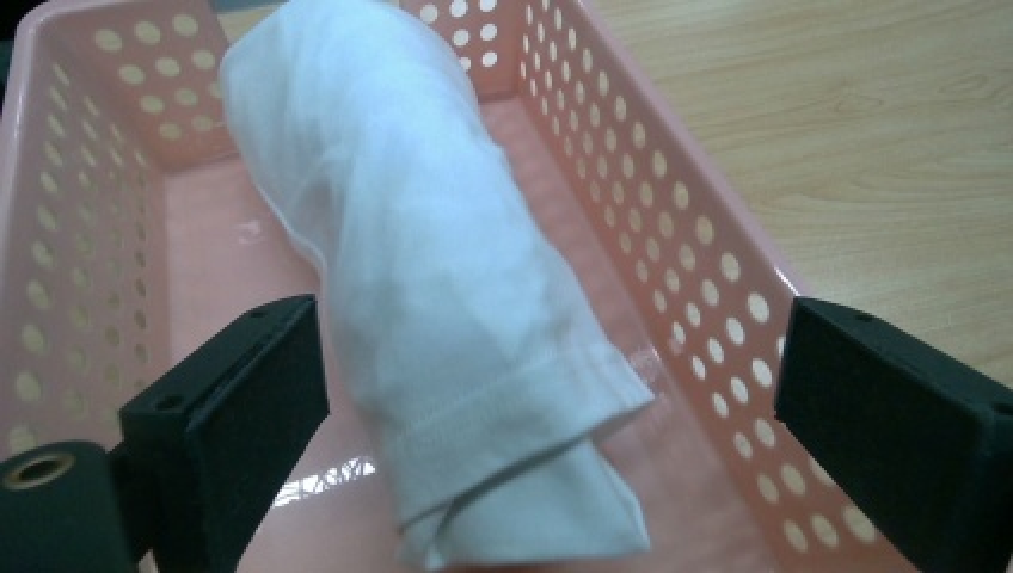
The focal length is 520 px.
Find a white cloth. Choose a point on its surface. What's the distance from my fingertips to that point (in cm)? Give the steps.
Where the fingertips would meet: at (550, 321), depth ≈ 11.4 cm
White cloth: at (443, 297), depth ≈ 13.4 cm
Ahead = object depth - fingertip depth = 13.4 - 11.4 = 2.0 cm
Right of the fingertips ≈ -2.6 cm
Down from the fingertips ≈ -0.5 cm
Total distance = √(ahead² + right² + down²) = √(2.0² + (-2.6)² + (-0.5)²) = 3.3 cm
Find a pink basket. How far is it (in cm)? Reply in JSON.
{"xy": [667, 225], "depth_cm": 18.7}
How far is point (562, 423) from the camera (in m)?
0.127
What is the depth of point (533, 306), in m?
0.135
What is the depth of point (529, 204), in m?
0.257
